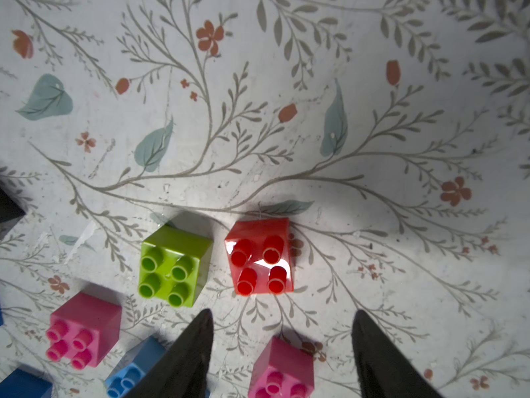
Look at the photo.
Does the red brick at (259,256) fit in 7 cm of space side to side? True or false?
true
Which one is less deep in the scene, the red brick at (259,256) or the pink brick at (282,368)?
the red brick
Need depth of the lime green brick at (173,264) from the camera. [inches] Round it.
5 in
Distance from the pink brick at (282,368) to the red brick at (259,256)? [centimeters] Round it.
7 cm
